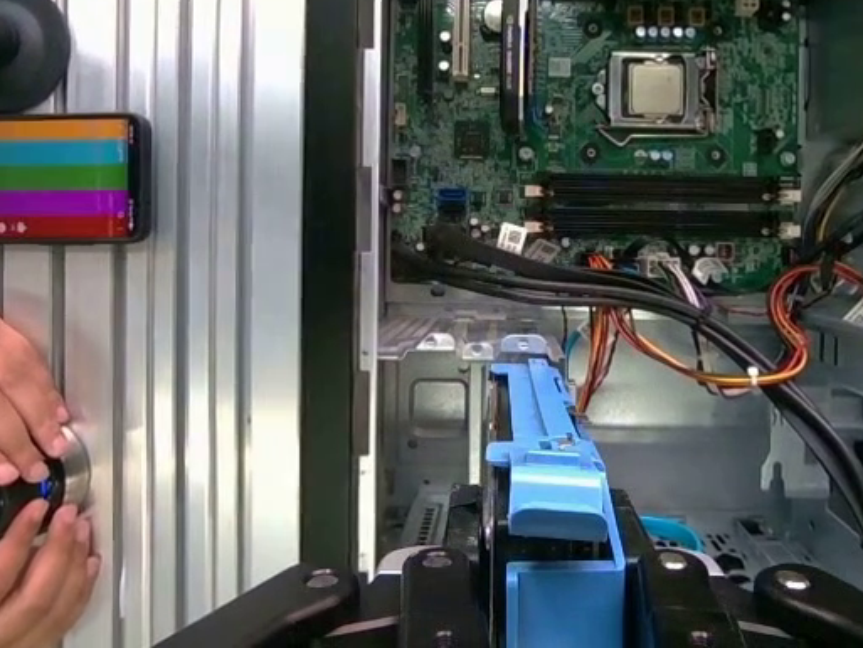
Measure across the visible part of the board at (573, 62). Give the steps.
Physical size ≈ 24.4 cm
Opposite edges: (392, 62), (799, 62)
Size in pixels = 799 - 392 = 407 px
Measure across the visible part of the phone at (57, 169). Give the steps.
Physical size ≈ 7.8 cm
Opposite edges: (57, 115), (57, 243)
Size in pixels = 243 - 115 = 128 px
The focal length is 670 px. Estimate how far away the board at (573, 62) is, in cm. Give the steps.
Depth = focal length · physical size / size in pixels = 670 · 24.4 / 407 = 40.2 cm
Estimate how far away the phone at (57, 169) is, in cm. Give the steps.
Depth = focal length · physical size / size in pixels = 670 · 7.8 / 128 = 40.8 cm
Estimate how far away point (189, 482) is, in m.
0.417
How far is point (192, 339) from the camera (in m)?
0.415
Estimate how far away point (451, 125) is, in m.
0.396
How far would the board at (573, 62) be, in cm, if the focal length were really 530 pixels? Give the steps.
Depth = focal length · physical size / size in pixels = 530 · 24.4 / 407 = 31.8 cm
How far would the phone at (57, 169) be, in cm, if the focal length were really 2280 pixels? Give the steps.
Depth = focal length · physical size / size in pixels = 2280 · 7.8 / 128 = 138.9 cm
